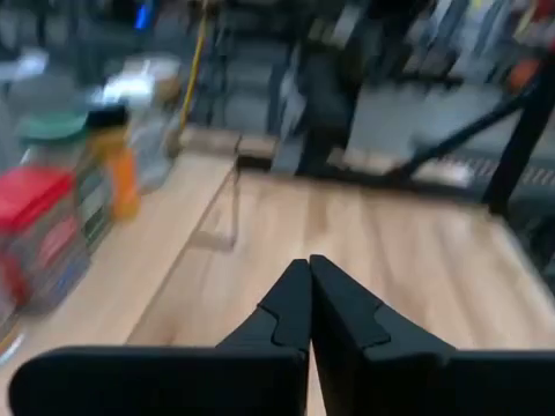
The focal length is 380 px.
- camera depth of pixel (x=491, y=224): 684mm
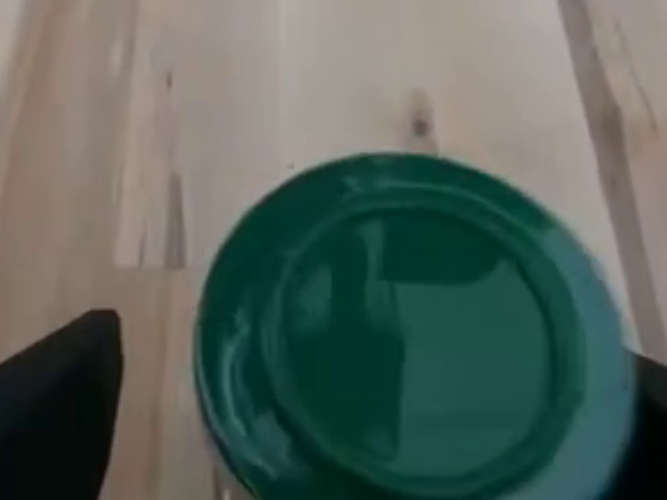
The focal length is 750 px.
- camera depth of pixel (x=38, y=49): 214mm
